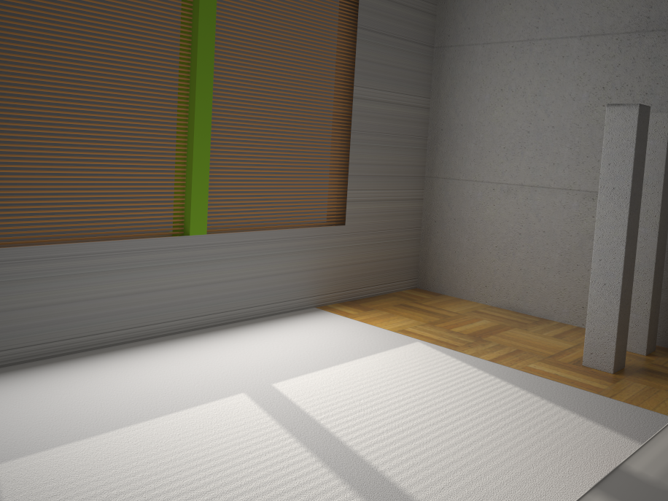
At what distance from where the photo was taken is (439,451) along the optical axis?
9.62 ft

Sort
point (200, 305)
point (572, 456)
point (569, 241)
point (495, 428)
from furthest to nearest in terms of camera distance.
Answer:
point (569, 241) → point (200, 305) → point (495, 428) → point (572, 456)

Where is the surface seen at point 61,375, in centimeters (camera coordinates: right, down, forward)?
(-147, 67, 355)

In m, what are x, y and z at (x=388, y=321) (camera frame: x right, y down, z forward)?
(0.42, 0.55, 5.02)

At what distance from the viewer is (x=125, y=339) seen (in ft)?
13.6

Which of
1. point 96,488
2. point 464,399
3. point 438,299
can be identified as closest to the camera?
point 96,488

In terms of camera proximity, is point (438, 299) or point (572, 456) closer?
point (572, 456)

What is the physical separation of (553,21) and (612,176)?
181 cm

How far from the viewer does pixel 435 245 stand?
20.1 ft

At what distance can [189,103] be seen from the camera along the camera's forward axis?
4255 mm

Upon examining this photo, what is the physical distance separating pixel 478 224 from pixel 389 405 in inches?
109

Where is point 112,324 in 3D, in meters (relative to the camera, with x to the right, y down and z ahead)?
(-1.37, 0.46, 4.05)

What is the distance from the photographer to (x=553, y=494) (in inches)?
103

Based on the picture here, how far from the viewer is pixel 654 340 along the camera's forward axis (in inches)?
182

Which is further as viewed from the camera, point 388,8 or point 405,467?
point 388,8

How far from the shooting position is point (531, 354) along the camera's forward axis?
4408 mm

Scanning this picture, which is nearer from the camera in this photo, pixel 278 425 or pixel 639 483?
pixel 639 483

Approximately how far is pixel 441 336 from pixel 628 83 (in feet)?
7.78

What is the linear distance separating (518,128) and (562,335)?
1.75 metres

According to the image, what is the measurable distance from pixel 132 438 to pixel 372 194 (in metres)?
3.28

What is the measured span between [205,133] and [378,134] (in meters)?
1.81

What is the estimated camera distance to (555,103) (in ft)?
17.0

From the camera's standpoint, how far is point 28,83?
3521 millimetres
